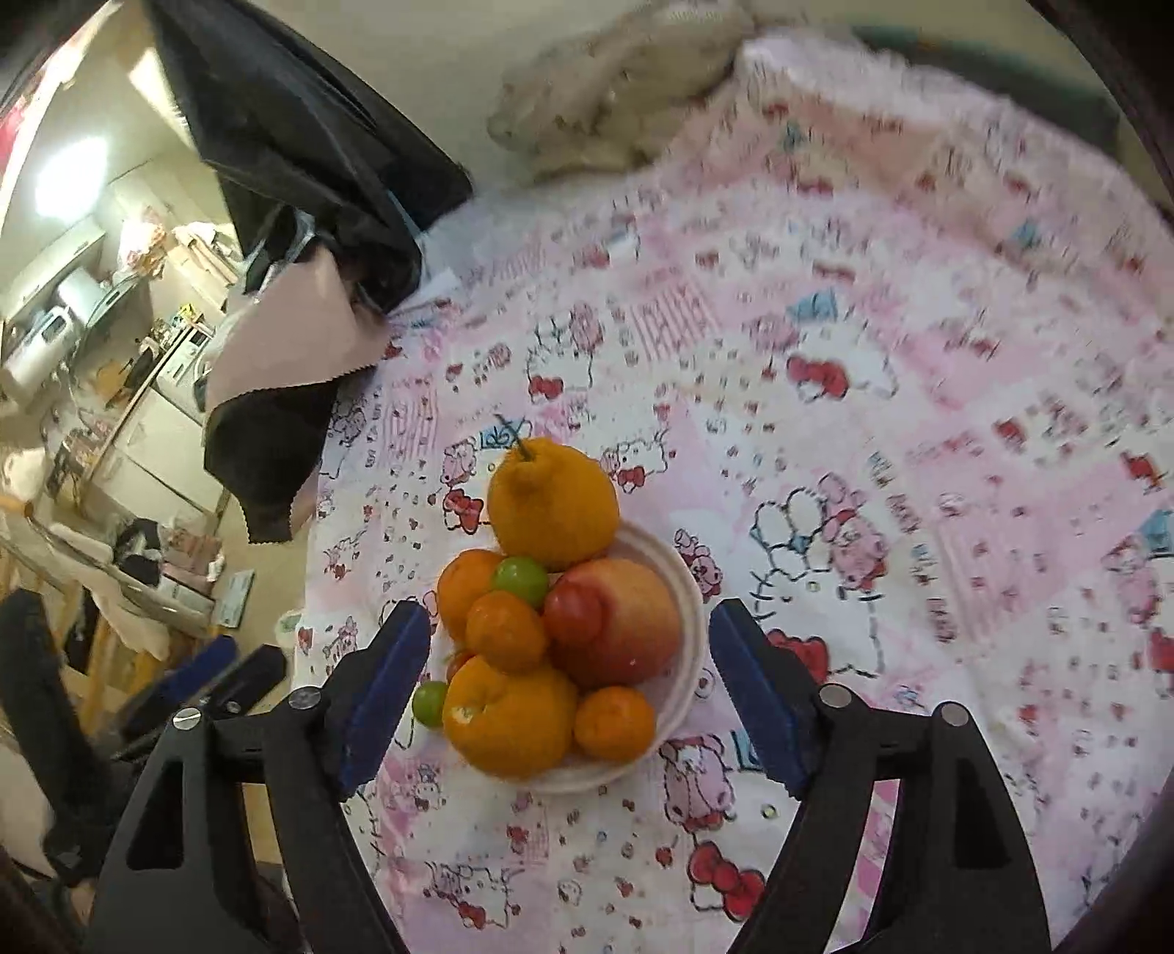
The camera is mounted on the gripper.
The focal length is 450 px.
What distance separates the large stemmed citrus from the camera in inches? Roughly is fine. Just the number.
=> 10
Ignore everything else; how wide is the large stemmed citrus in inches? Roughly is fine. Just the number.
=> 3
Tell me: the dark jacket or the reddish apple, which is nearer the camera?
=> reddish apple
